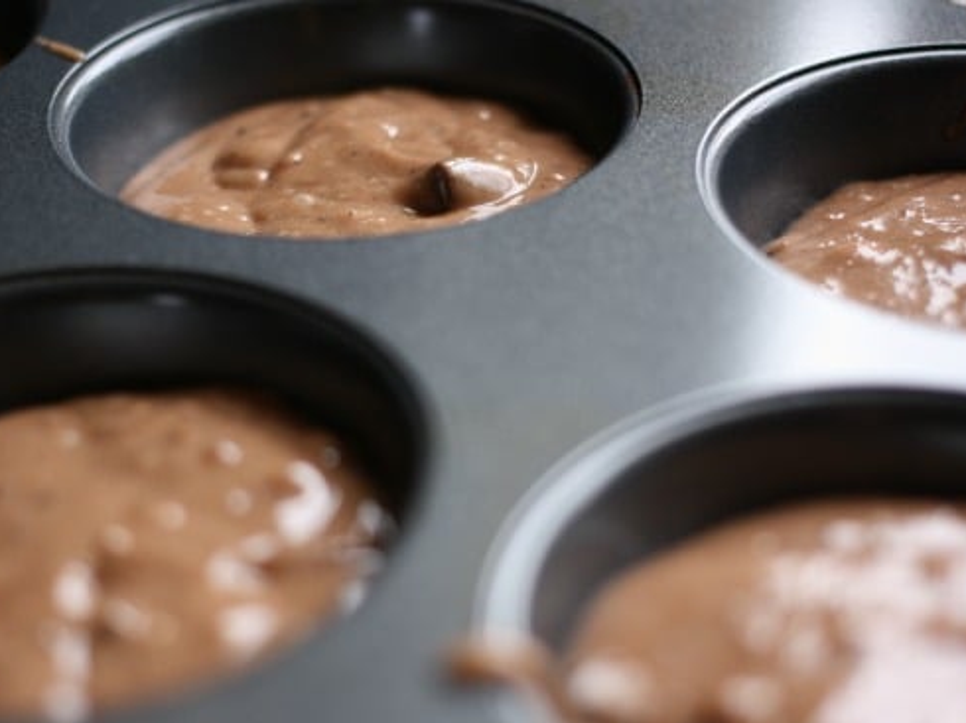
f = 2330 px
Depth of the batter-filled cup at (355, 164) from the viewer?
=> Somewhere near 0.284 meters.
